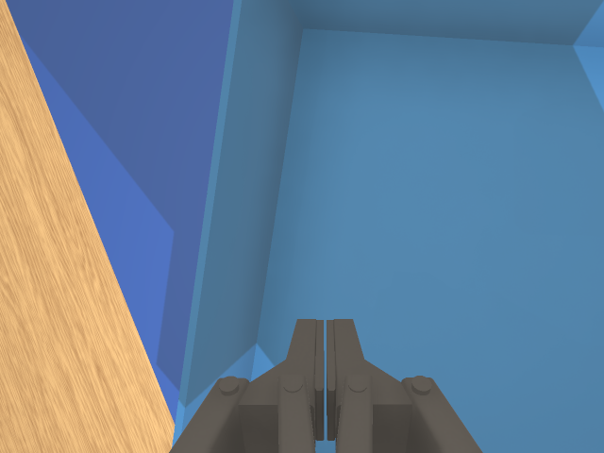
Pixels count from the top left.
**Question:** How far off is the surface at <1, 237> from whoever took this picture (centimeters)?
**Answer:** 112.6

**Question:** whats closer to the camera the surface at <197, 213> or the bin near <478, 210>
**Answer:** bin near <478, 210>

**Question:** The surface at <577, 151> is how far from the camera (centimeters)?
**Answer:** 17.5

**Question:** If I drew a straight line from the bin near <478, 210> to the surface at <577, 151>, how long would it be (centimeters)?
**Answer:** 5.2

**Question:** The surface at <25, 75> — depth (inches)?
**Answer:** 43.0

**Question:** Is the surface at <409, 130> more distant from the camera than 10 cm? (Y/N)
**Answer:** Y

